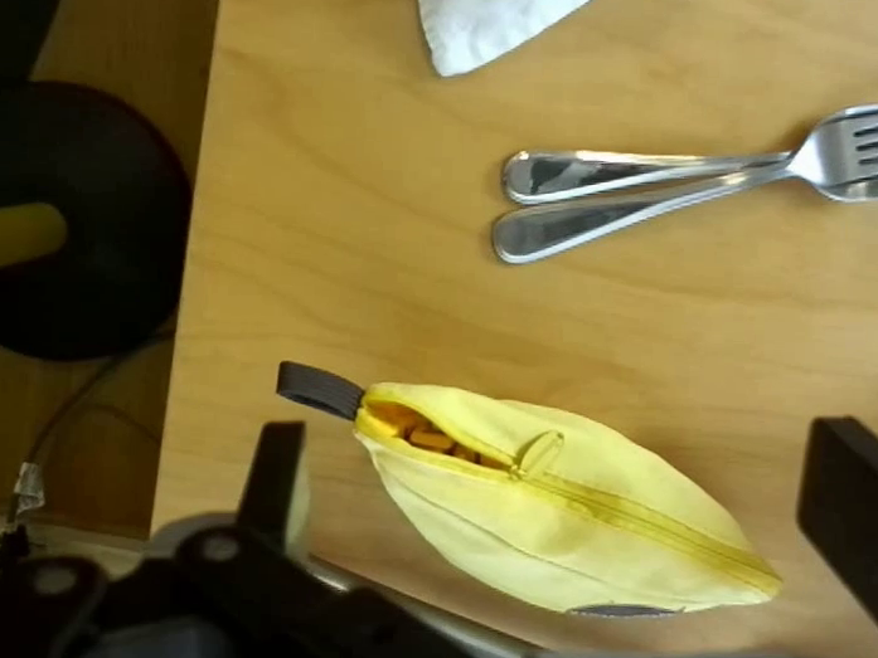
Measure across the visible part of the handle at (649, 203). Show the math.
Actual span ~ 13.3 cm
Edge pixels: (492, 243), (788, 169)
Span in pixels = sqrt((788 - 492)**2 + (243 - 169)**2) = 305 px
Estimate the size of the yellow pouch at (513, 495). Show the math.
Actual span ~ 19.2 cm
Edge pixels: (365, 446), (778, 584)
Span in pixels = sqrt((778 - 365)**2 + (584 - 446)**2) = 435 px
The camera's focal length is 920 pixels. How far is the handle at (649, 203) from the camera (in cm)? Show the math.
Depth = focal length * actual span / span in pixels = 920 * 13.3 / 305 = 40.1 cm
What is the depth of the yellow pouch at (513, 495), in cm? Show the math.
Depth = focal length * actual span / span in pixels = 920 * 19.2 / 435 = 40.6 cm
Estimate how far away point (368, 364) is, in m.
0.443
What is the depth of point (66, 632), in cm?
9.8
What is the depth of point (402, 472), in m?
0.386
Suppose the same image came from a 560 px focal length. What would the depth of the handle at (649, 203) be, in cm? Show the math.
Depth = focal length * actual span / span in pixels = 560 * 13.3 / 305 = 24.4 cm
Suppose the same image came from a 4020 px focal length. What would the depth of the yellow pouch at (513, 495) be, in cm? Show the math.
Depth = focal length * actual span / span in pixels = 4020 * 19.2 / 435 = 177.4 cm
